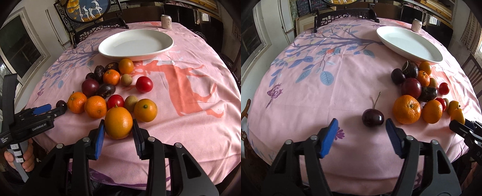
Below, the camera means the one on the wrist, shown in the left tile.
The photo places point <73, 75> at a depth of 11 inches.
In camera coordinates, the orange kumquat-like fruit at <118, 122> has a depth of 4 inches.
The z-distance from the camera to the empty white oval plate at <165, 38> is 10 inches.
The camera sees point <176, 114> at a depth of 5 inches.
In this image, the depth of point <64, 42> is roughly 46 inches.
